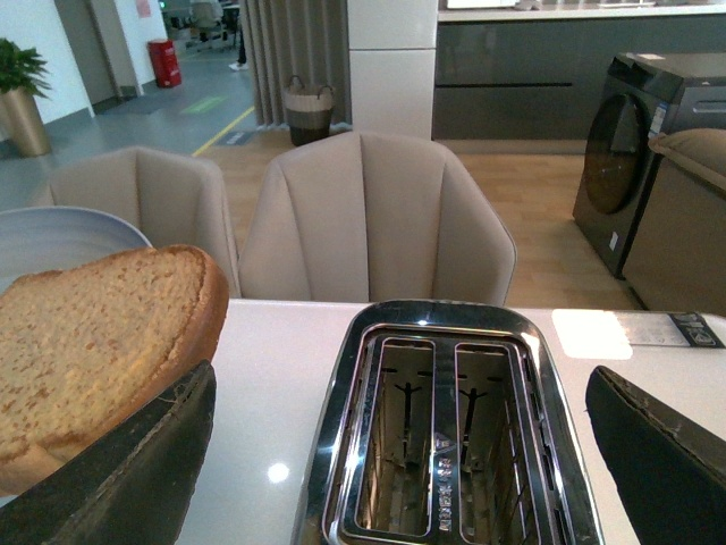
Q: Distance from the spot at (248, 481) to the spot at (66, 369), in centimetres? Answer in JSON.
A: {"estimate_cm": 32.4}
Q: Work out how much farther the spot at (393, 144) lies from the camera than the toaster located at (442, 432) does. (Unit: centimetres) Answer in JSON.
A: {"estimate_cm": 59.2}
Q: How far does the spot at (362, 492) sit from the spot at (252, 405), in centimetres? Answer in JSON.
A: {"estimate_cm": 32.8}
Q: What's the z-distance of the bread from the camera, in centimetres? Answer in JSON.
A: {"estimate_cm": 19.1}
